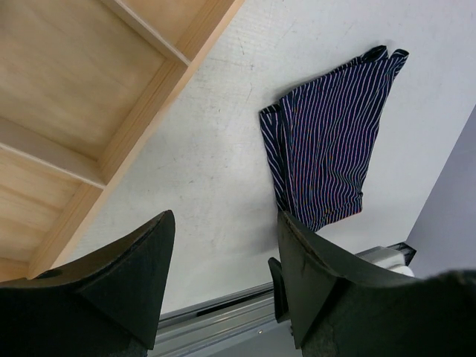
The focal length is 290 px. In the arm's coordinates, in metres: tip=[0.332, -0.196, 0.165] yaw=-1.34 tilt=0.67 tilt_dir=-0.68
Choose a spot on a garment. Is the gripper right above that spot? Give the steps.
Garment: at (320, 132)
Going straight down, the gripper lands at: (144, 134)
Offset right in the picture ≈ 0.218 m
Offset up in the picture ≈ -0.034 m
Picture right, in the arm's axes = (cos(yaw), sin(yaw)) = (cos(-1.34), sin(-1.34)) = (0.229, -0.973)
Picture up, in the arm's axes = (-sin(yaw), cos(yaw)) = (0.973, 0.229)
Move = offset right · picture right + offset up · picture up = 0.218 · (0.229, -0.973) + (-0.034) · (0.973, 0.229) = (0.017, -0.220) m
Target = tip + move = (0.332, -0.196) + (0.017, -0.220) = (0.349, -0.416) m
Length of the move = √(0.017² + (-0.220)²) = 0.221 m
Lined up (within 0.02 m)? 0.221 ≥ 0.02, so no
